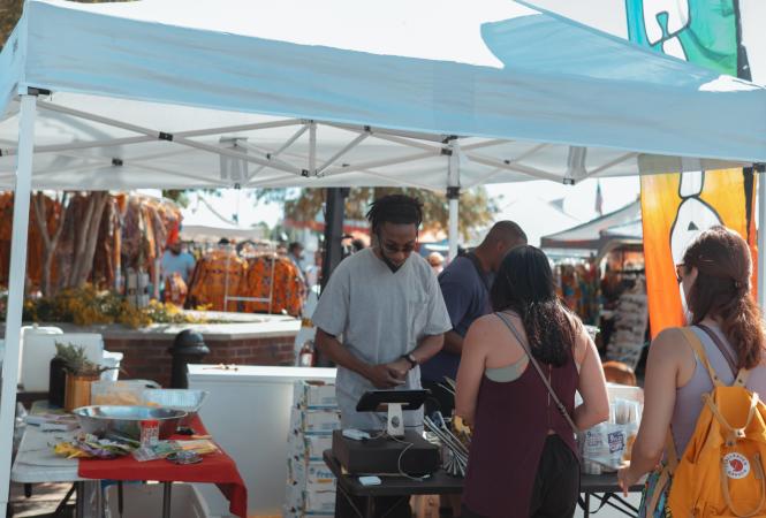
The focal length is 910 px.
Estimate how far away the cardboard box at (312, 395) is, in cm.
542.6
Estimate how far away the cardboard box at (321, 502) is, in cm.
535.2
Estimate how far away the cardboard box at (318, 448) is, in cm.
534.8
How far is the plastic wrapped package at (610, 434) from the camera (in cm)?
388.9
